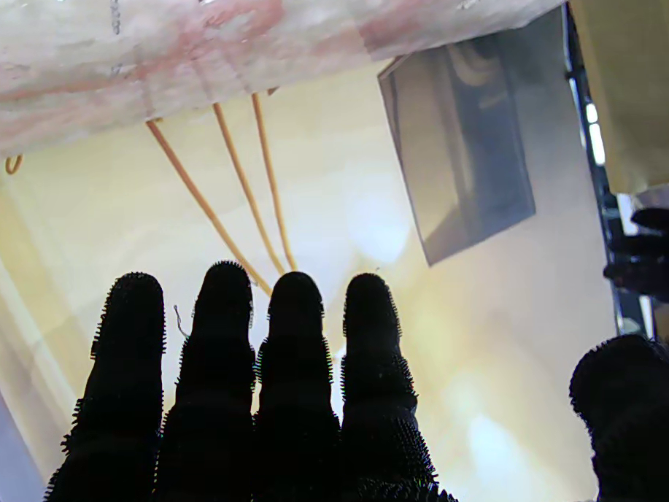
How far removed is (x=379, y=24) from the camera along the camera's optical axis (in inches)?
18.83

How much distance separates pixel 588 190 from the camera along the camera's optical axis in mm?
1090

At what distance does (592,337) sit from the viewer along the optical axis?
111.8 centimetres

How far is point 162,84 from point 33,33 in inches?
6.29

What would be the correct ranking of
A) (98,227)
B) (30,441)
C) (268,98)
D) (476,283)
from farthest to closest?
1. (476,283)
2. (268,98)
3. (98,227)
4. (30,441)

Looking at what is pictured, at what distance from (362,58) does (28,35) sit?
0.473 metres

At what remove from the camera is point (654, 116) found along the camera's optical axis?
38.8cm

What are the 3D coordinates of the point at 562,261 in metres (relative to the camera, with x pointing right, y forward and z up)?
(0.552, 1.039, -0.026)

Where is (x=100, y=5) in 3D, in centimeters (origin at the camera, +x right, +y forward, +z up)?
(-13.8, 22.0, 14.5)

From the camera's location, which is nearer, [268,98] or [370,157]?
[268,98]

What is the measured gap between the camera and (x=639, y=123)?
0.396 m

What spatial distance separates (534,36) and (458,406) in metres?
0.818

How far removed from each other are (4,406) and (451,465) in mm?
765

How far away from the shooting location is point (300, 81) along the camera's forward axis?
0.586 m

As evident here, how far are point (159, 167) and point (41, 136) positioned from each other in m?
0.164

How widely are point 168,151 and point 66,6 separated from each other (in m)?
0.333

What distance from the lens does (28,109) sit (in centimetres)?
30.0

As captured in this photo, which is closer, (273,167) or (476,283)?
(273,167)

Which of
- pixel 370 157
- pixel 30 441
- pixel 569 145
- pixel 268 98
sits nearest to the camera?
pixel 30 441

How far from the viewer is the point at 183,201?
54.5cm

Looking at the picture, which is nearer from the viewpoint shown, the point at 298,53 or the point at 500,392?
the point at 298,53

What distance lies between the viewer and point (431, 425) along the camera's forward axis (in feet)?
2.598

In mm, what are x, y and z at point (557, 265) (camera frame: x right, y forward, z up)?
(535, 1028, -36)
